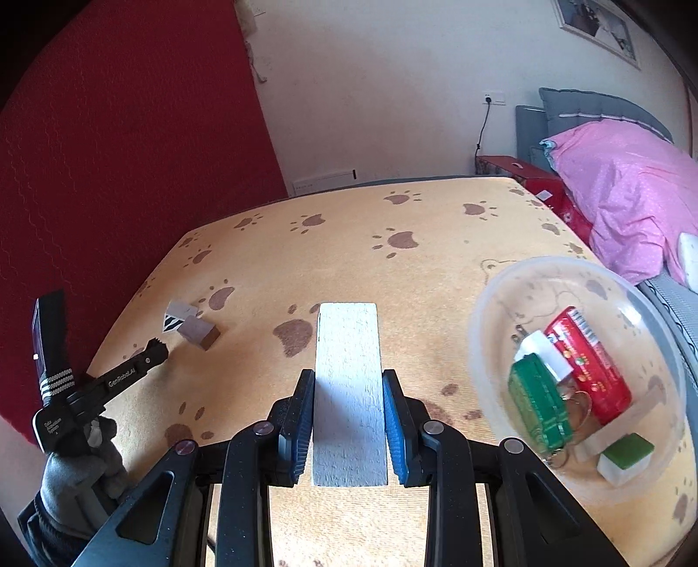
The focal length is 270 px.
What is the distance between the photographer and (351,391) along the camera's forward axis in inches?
4.37

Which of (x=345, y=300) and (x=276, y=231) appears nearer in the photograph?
(x=345, y=300)

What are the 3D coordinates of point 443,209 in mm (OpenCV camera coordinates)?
(140, -149, 371)

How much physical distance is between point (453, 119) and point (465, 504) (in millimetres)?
1754

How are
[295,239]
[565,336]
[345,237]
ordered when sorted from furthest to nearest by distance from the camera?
[295,239] > [345,237] > [565,336]

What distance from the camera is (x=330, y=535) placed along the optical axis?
0.400 ft

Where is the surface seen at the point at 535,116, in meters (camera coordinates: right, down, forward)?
(1.112, -1.148, 1.011)

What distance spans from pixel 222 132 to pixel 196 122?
0.610 feet

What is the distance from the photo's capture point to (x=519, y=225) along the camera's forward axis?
314mm

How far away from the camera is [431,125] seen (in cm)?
126.9

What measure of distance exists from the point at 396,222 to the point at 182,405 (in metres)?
0.350

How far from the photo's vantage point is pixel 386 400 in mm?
101

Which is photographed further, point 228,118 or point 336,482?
point 228,118

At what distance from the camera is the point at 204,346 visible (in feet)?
0.837

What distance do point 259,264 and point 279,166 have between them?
1424mm

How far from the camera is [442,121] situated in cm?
124.3

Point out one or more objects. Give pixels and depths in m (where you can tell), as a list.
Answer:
- clear bowl (493, 305)
- long white block (349, 393): 0.111 m

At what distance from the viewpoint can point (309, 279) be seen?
30.8 centimetres
